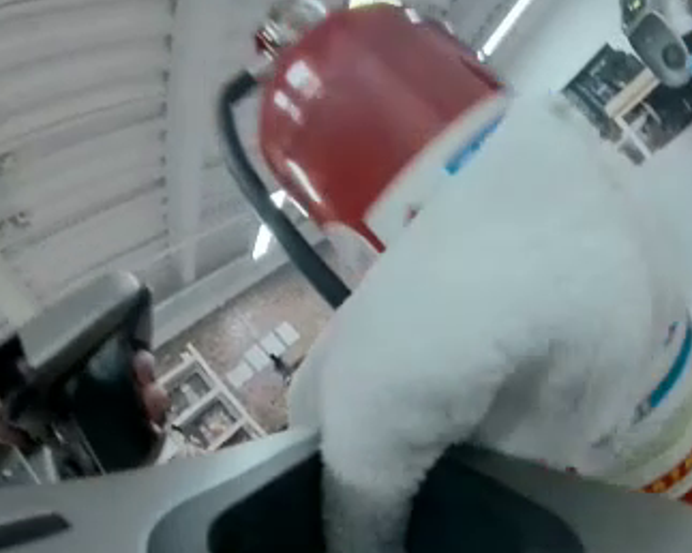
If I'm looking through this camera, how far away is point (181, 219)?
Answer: Maybe 296.6 cm.
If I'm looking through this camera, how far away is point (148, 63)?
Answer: Maybe 170.3 cm.
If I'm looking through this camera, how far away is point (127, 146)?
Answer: Maybe 211.5 cm.
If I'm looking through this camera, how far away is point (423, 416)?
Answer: Maybe 7.1 cm.
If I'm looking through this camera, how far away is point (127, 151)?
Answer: Maybe 214.8 cm.
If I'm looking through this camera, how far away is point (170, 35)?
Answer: Maybe 164.2 cm.
